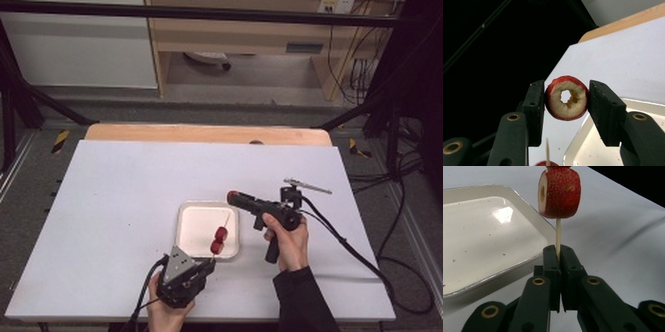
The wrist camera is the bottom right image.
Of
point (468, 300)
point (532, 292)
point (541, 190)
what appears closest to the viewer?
point (532, 292)

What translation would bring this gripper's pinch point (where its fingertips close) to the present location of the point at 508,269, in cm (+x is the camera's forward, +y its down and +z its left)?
(2.0, 1.2, 4.1)

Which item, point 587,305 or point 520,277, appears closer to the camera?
point 587,305

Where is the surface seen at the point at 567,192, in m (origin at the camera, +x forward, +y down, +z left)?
(0.080, -0.030, -0.007)

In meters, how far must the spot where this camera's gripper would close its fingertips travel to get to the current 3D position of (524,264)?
0.044

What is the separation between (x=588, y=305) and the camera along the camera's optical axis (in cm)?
6.4

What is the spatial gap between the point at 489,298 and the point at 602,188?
0.358m

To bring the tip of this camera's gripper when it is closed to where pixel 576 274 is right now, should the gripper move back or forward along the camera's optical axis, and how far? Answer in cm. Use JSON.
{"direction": "back", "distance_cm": 3.8}

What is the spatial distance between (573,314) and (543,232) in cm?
10.5

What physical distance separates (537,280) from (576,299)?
0.88 inches

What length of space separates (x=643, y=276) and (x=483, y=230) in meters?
0.210

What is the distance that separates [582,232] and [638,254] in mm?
86

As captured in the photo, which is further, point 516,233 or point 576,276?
point 516,233

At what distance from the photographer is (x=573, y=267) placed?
0.261 feet

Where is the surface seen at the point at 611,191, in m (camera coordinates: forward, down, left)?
(0.378, -0.141, -0.138)

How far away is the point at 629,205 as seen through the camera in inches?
13.48

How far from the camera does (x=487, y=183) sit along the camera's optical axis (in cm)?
25.8

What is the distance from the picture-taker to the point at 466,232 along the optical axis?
0.548 feet

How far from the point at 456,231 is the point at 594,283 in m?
0.165

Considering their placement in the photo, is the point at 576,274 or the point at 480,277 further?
the point at 480,277

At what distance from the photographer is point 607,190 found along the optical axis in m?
0.374

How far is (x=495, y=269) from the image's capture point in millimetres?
146

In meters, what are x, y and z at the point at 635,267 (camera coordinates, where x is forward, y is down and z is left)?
(0.209, 0.024, -0.107)

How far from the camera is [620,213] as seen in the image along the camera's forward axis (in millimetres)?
307

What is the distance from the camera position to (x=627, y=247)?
23.4 cm

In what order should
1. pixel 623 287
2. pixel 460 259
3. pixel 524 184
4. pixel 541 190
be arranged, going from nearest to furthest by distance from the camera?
pixel 541 190 → pixel 460 259 → pixel 623 287 → pixel 524 184

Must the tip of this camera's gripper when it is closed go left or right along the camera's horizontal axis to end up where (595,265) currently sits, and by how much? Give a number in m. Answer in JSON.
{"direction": "right", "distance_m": 0.051}
